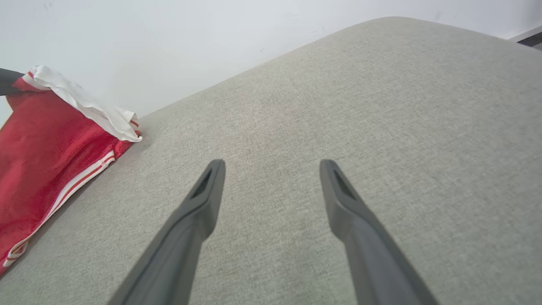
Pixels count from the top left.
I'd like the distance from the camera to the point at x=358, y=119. 23.7 cm
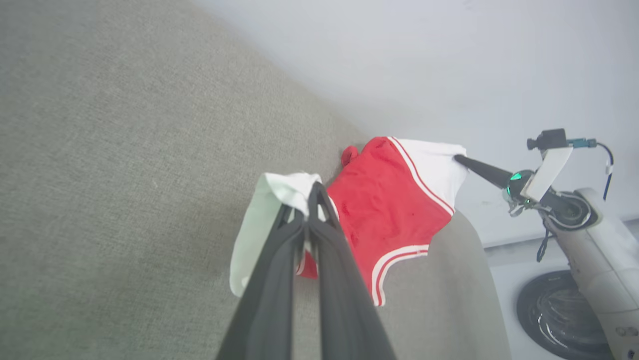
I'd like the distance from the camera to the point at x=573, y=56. 45.9 cm
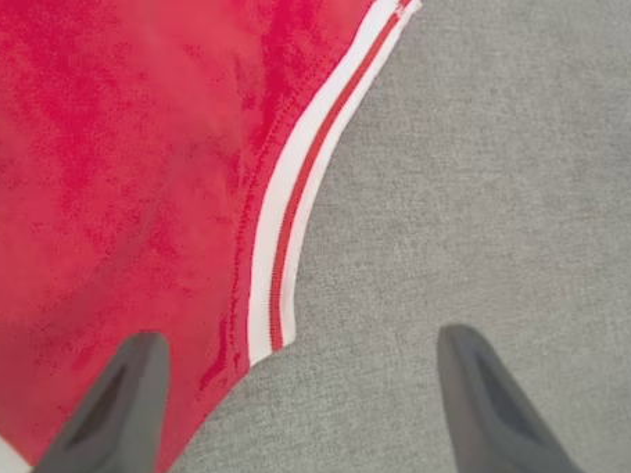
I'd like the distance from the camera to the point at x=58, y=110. 16.2 cm
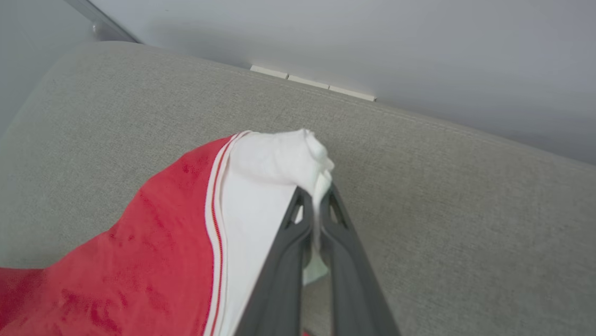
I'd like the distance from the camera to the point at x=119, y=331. 21.3 cm
